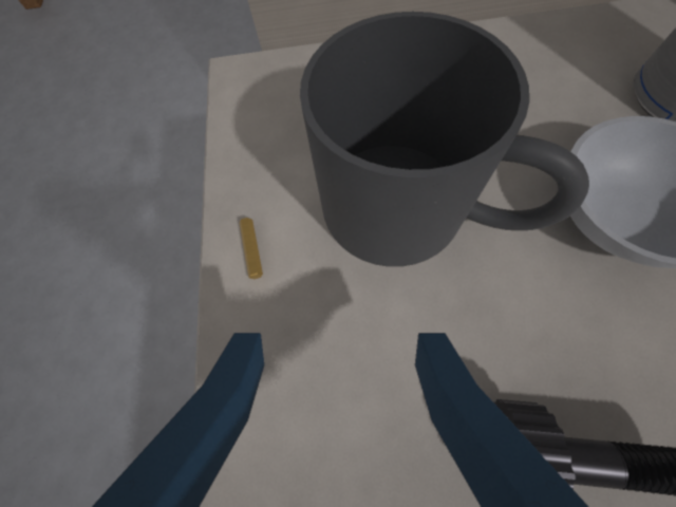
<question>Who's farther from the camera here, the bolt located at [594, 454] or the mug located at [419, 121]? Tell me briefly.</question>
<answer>My answer is the mug.</answer>
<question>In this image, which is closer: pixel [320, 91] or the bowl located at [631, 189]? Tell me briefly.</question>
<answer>Should be pixel [320, 91].</answer>
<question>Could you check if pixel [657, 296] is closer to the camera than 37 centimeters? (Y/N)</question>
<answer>Y</answer>
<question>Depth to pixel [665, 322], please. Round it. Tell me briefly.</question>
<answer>I'd say 16 centimeters.</answer>
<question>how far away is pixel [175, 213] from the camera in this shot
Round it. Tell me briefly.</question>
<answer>Close to 117 centimeters.</answer>
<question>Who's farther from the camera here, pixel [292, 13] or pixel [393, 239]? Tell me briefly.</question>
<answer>Probably pixel [292, 13].</answer>
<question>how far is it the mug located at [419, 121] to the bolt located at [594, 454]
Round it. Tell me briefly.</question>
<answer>Around 17 centimeters.</answer>
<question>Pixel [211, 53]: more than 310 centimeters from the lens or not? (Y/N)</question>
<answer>N</answer>
